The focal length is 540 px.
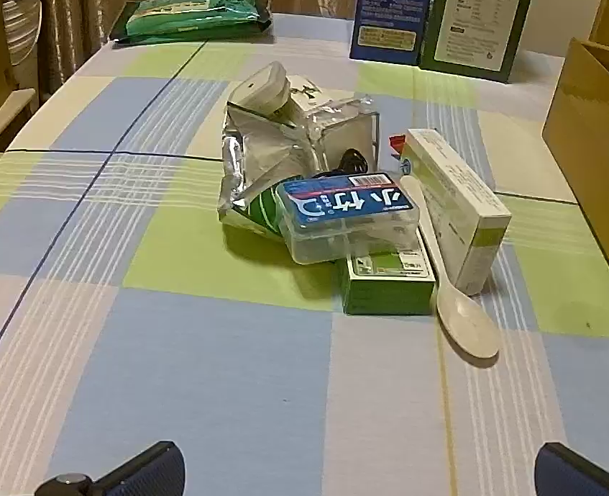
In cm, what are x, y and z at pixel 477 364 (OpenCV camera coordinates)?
(10.6, 7.0, 31.1)

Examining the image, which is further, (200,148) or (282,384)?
(200,148)

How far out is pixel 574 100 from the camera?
1.554ft

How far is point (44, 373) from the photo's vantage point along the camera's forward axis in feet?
0.942

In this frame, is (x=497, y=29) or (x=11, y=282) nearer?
(x=11, y=282)

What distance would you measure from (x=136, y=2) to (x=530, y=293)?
70.0cm

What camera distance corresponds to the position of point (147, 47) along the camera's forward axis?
66.5cm

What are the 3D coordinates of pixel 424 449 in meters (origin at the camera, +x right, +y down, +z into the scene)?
(0.063, 0.106, 0.265)

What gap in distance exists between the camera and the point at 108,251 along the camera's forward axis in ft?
1.224

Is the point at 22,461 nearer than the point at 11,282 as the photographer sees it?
Yes

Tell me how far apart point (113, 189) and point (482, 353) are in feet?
1.037

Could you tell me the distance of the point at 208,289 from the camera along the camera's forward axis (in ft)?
1.143

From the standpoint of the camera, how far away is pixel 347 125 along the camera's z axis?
410 mm

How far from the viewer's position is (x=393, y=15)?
62.5cm

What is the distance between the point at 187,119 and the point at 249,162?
0.469 ft

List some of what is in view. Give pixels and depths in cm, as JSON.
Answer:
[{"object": "green wipes pack", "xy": [190, 17], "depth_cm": 66.5}, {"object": "blue label", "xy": [348, 209], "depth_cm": 32.3}, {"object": "green box", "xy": [387, 282], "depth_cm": 32.3}, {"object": "dark green carton", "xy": [477, 8], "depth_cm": 59.8}, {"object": "white spoon", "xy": [452, 296], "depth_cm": 34.1}]

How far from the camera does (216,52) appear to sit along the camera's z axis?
0.659 metres

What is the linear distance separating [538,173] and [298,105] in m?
0.244
